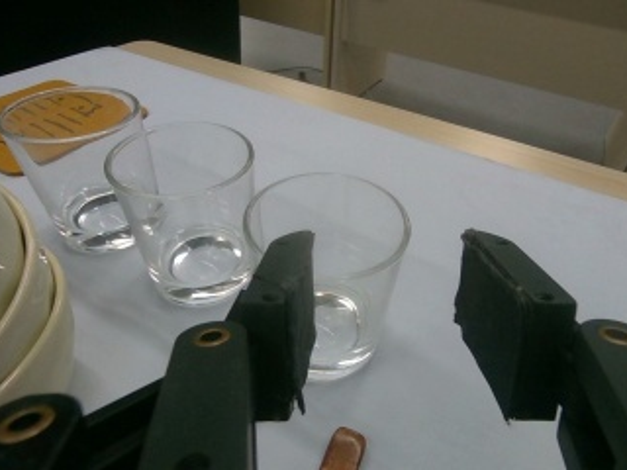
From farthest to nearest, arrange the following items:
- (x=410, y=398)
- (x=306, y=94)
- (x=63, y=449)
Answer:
(x=306, y=94), (x=410, y=398), (x=63, y=449)

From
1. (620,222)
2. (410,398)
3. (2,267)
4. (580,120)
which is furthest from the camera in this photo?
(580,120)

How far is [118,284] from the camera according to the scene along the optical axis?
0.883 feet

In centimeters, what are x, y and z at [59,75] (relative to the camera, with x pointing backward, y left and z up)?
(-50.6, 28.6, 18.1)

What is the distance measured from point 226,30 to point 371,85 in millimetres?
928

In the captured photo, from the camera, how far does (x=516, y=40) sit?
138.7cm

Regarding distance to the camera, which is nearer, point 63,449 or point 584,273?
point 63,449

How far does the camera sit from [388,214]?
0.664ft

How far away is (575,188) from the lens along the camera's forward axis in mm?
365

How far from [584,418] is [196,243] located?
0.623ft

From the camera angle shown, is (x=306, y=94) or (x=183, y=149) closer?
(x=183, y=149)

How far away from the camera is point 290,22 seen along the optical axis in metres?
1.808

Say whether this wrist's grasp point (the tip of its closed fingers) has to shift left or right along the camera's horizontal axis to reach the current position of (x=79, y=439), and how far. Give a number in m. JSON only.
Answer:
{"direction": "left", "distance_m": 0.048}

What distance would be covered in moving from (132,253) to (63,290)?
11.2cm

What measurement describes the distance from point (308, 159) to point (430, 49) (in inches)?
55.21

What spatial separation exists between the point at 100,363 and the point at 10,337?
8.9 cm

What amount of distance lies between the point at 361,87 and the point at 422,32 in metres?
0.590

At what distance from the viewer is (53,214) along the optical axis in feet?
0.889

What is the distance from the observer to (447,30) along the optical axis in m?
1.485

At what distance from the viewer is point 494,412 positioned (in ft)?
0.682

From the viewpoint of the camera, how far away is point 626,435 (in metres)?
0.046

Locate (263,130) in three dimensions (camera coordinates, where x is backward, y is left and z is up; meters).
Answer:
(-0.423, 0.048, 0.103)

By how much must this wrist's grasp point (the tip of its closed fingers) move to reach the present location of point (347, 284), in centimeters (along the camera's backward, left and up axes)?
(-5.3, 0.5, -1.3)

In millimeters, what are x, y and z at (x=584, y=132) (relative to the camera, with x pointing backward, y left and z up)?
(-1934, -1301, 494)

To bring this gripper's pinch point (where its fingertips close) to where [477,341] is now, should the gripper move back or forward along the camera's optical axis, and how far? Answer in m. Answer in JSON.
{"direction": "back", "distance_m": 0.023}

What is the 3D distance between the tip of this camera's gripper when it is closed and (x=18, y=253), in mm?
125

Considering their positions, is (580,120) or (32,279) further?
(580,120)
